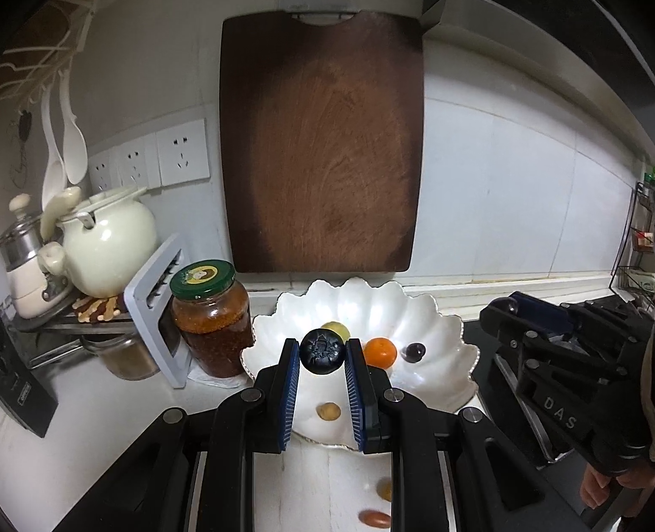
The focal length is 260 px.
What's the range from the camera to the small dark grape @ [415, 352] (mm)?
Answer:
Roughly 330 mm from the viewpoint.
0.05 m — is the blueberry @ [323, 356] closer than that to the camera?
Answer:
no
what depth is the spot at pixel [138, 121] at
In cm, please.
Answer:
Approximately 27.9 cm.
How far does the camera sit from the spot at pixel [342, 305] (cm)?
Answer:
Around 41.1 cm.
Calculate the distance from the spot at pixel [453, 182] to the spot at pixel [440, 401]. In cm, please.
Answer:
Just about 31.5 cm.
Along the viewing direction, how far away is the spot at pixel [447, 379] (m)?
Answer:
About 0.281 m.
